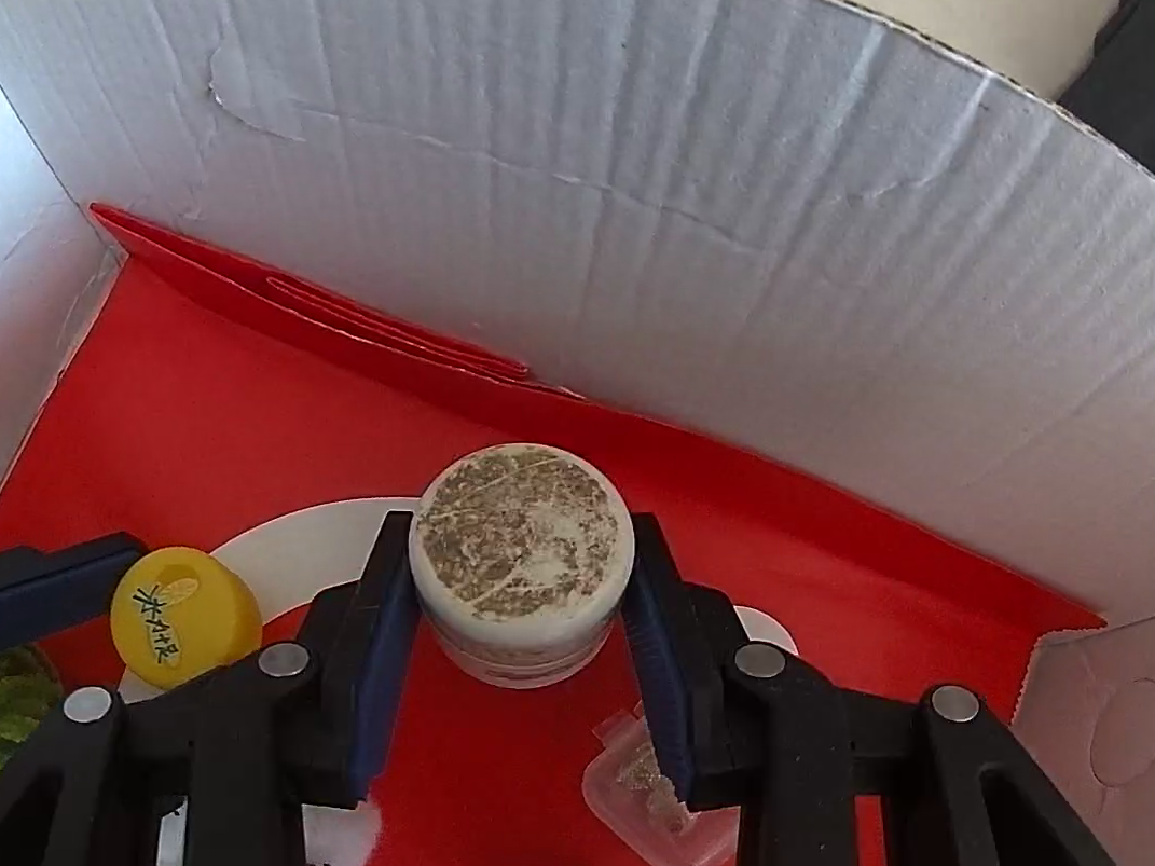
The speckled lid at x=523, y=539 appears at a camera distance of 10 cm.
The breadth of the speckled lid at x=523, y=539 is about 3 cm.
